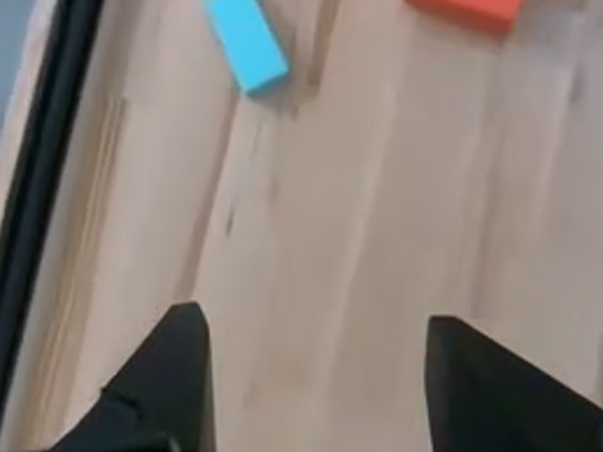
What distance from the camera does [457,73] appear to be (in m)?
0.418

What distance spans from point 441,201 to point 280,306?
0.106m

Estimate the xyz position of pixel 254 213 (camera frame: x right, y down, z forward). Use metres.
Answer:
(-0.027, -0.007, 0.431)

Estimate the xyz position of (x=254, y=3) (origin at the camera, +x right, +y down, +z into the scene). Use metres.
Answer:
(-0.026, -0.125, 0.424)

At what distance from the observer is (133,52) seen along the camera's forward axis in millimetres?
450

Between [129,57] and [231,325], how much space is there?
0.170 metres

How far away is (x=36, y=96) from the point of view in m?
0.443

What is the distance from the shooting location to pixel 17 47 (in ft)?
4.692

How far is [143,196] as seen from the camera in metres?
0.442

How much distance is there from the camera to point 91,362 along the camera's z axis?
440mm

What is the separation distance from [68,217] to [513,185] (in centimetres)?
25.7

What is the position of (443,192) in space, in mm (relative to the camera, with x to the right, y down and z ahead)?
(78, -19, 414)

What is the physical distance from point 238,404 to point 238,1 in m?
0.227

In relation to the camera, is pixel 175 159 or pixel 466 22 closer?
pixel 466 22

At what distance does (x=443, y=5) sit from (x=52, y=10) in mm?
227

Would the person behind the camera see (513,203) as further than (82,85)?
No

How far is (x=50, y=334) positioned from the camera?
0.445 metres

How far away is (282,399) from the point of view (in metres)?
0.420

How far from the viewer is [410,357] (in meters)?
0.410

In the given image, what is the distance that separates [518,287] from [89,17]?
29.2 centimetres

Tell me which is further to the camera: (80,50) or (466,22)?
(80,50)
